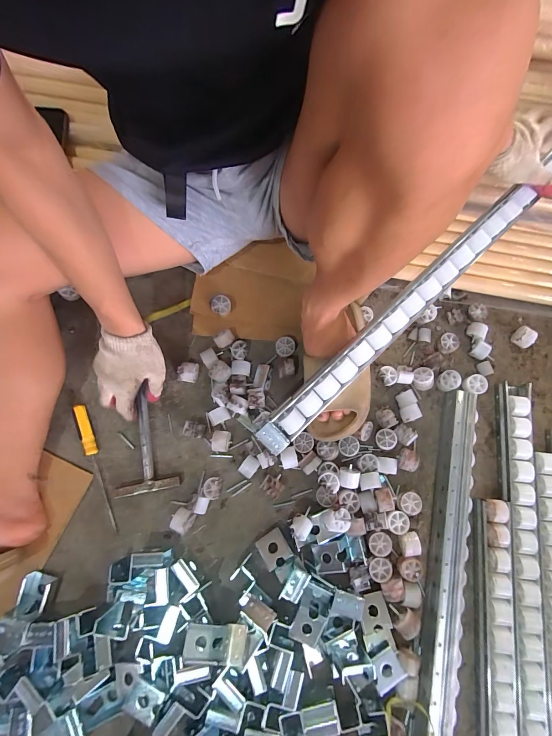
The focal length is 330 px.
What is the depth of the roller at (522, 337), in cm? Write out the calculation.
Endpoints: (515, 330), (534, 344)
Real size ≈ 4.3 cm
Size in the image = √((534 - 515)² + (344 - 330)²) = 24 px
Distance from the camera = focal length × real size / size in the image = 330 × 4.3 / 24 = 59.1 cm
